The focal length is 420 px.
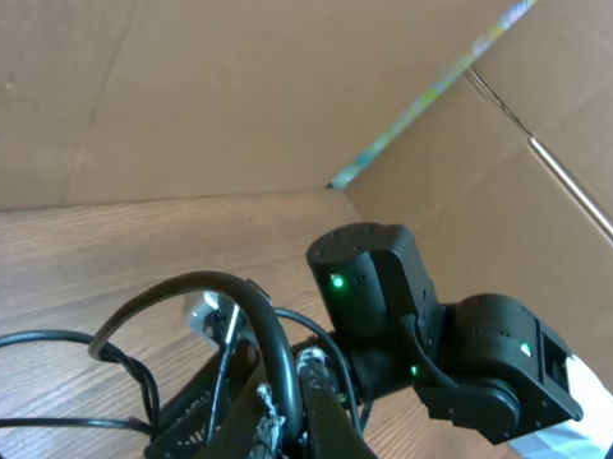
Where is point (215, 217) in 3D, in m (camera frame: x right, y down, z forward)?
(-0.182, -0.024, 0.823)

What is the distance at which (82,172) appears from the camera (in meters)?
0.60

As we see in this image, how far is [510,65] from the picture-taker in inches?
35.70

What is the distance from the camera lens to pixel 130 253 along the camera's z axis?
66.1 cm

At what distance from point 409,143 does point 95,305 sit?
2.681 feet

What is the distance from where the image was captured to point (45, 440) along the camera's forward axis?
45.4 centimetres

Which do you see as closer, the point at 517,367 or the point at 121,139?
the point at 517,367

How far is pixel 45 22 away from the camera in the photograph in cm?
40.4

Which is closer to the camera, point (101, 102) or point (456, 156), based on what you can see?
point (101, 102)

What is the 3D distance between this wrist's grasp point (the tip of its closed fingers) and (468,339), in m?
0.20

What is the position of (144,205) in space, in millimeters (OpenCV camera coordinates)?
(-291, -42, 736)

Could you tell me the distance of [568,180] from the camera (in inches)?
33.79

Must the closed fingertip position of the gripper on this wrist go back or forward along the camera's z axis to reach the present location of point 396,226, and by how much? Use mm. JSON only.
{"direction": "forward", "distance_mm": 183}

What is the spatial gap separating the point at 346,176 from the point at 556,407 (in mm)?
964

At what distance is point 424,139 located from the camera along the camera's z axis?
1043 millimetres

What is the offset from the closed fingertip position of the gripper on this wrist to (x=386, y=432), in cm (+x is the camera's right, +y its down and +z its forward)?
(15.0, 34.0, 66.6)

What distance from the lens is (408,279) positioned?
260 mm

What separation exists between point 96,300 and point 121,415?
0.539ft

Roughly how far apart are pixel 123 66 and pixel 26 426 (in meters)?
0.43

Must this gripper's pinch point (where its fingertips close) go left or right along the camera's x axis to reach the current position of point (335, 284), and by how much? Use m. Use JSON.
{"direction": "right", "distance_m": 0.022}

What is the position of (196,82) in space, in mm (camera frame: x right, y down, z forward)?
(-155, -207, 577)

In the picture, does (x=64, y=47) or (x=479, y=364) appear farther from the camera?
(x=64, y=47)

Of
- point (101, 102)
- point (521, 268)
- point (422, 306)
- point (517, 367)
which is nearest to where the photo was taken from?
point (517, 367)

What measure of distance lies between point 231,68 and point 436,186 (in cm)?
63.0

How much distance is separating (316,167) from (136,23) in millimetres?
597

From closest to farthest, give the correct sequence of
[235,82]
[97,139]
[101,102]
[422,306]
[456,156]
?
[422,306], [101,102], [97,139], [235,82], [456,156]

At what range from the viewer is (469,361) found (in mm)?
247
